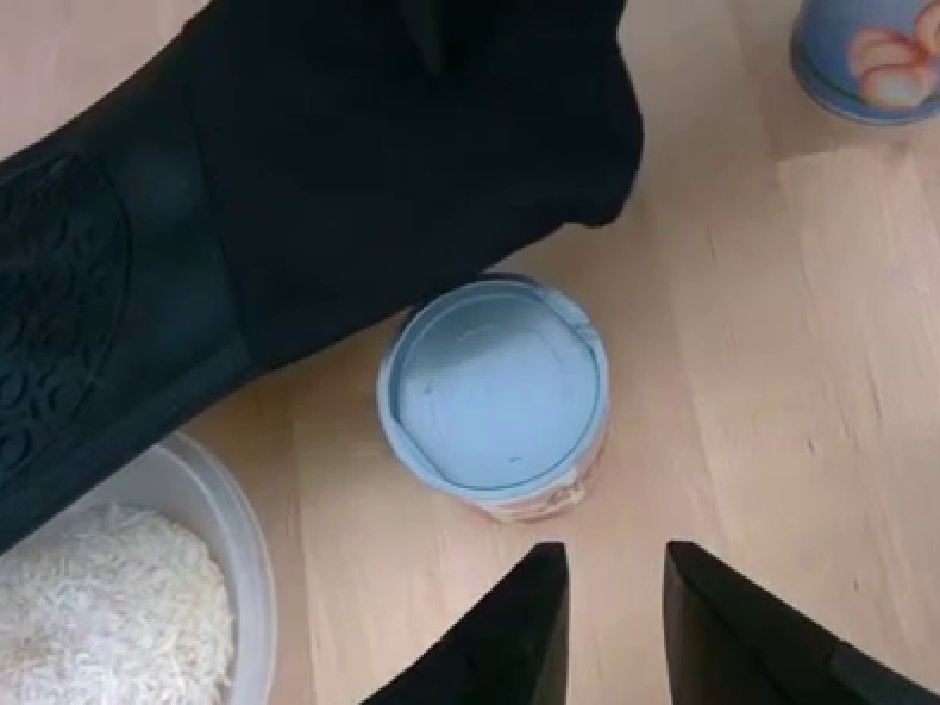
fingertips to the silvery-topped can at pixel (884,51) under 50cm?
Yes.
